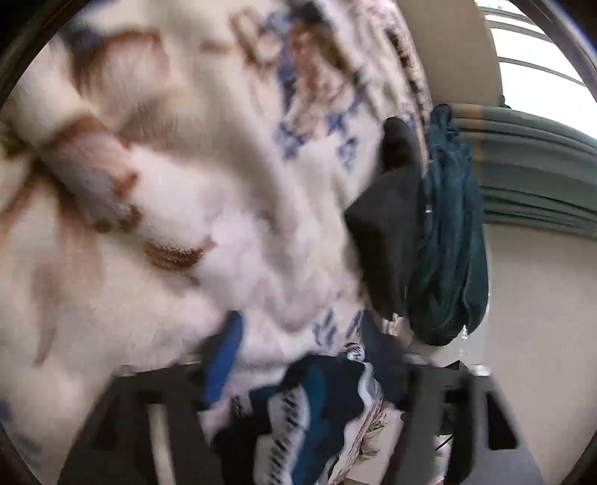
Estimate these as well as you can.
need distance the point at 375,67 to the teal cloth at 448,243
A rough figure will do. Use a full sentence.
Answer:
A string stretched from the point at 375,67 to the teal cloth at 448,243 would measure 51 cm.
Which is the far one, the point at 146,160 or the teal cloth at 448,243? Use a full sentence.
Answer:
Ranking the point at 146,160 and the teal cloth at 448,243 by depth, the farther comes out as the teal cloth at 448,243.
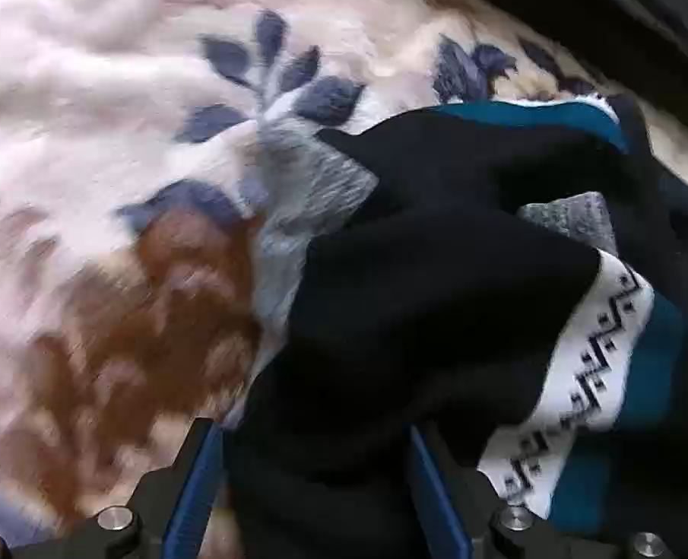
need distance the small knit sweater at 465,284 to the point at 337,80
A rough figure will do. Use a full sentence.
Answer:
A string stretched from the small knit sweater at 465,284 to the point at 337,80 would measure 9 cm.
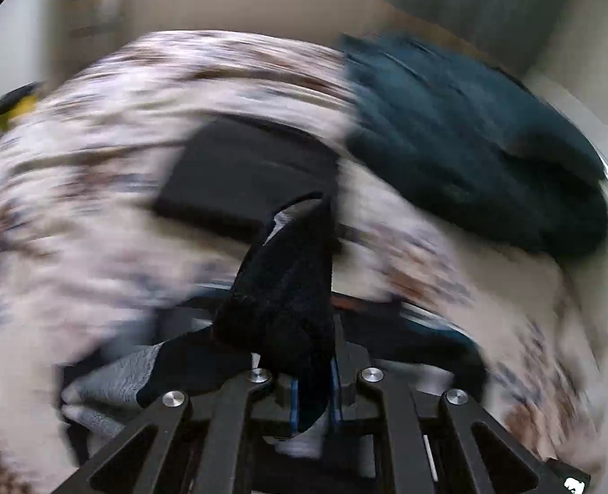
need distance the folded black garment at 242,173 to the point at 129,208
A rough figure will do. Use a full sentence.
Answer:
A string stretched from the folded black garment at 242,173 to the point at 129,208 would measure 17 cm.
